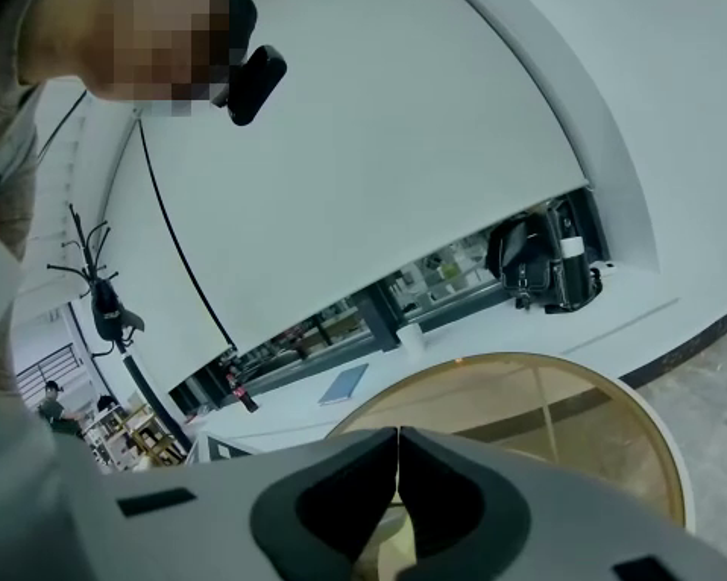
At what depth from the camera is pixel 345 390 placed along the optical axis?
2.623 ft

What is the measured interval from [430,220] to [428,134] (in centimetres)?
27.9

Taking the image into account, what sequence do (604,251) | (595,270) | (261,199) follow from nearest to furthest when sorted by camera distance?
(595,270) → (604,251) → (261,199)

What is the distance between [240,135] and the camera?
883mm

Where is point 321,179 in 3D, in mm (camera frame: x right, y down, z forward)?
(-158, -398, 809)

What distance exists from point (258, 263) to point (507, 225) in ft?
3.30

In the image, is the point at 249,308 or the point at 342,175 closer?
the point at 342,175

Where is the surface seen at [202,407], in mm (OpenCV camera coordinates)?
(-1571, 1042, 1841)

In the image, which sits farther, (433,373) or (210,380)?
(210,380)

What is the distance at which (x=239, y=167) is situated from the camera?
924 mm

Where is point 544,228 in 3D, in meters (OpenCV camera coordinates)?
(0.499, -0.193, 0.527)

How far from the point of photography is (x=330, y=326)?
7.215 feet

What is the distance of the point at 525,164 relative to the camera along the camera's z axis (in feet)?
1.85

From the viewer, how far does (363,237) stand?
0.81 meters

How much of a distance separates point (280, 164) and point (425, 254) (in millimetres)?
657

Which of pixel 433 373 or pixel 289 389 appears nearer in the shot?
pixel 433 373

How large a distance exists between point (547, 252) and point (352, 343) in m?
0.93

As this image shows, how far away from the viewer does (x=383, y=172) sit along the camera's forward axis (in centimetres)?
72.8

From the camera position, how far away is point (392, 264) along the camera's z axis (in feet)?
2.60

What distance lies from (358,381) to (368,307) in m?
0.29

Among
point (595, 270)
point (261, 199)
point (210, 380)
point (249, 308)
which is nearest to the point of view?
point (595, 270)

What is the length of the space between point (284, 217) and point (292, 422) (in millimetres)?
874

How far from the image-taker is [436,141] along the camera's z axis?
64.6cm
